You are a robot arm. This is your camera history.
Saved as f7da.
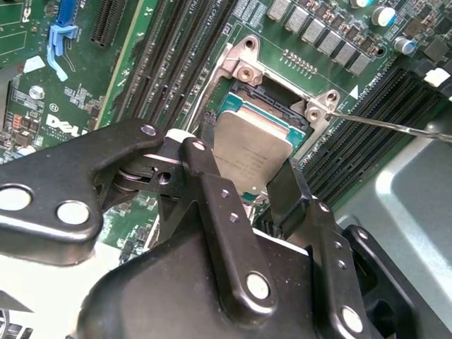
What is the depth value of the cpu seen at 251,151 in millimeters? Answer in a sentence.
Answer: Relative to the camera, the cpu seen at 251,151 sits at a depth of 151 mm.
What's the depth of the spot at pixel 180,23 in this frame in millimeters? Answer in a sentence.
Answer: The spot at pixel 180,23 lies at roughly 138 mm from the camera.
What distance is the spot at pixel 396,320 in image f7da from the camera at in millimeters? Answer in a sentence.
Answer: The spot at pixel 396,320 in image f7da lies at roughly 90 mm from the camera.
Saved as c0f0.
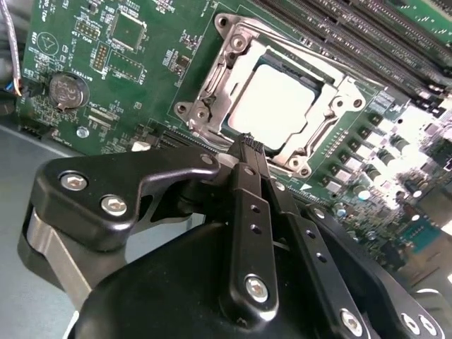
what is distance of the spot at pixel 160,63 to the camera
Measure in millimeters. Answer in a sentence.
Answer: The camera is separated from the spot at pixel 160,63 by 165 mm.
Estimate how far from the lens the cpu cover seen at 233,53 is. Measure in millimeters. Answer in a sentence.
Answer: The distance between the lens and the cpu cover seen at 233,53 is 157 mm.
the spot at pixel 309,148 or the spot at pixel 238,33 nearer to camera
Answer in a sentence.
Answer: When the spot at pixel 309,148 and the spot at pixel 238,33 are compared by distance to the camera, the closer is the spot at pixel 238,33.
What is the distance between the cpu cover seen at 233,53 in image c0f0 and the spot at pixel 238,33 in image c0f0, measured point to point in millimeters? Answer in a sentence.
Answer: As the crow flies, the cpu cover seen at 233,53 in image c0f0 to the spot at pixel 238,33 in image c0f0 is 11 mm.
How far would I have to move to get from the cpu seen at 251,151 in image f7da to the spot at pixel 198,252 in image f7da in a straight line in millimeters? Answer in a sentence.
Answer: distance from the cpu seen at 251,151 in image f7da to the spot at pixel 198,252 in image f7da is roughly 91 mm
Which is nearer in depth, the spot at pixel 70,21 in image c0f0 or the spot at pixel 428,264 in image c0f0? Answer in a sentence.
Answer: The nearer to the camera, of the spot at pixel 70,21 in image c0f0 and the spot at pixel 428,264 in image c0f0, is the spot at pixel 70,21 in image c0f0.
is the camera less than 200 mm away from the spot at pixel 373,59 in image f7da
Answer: yes
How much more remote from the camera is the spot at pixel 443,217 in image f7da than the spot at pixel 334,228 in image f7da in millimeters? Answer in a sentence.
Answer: The extra depth of the spot at pixel 443,217 in image f7da over the spot at pixel 334,228 in image f7da is 37 mm.
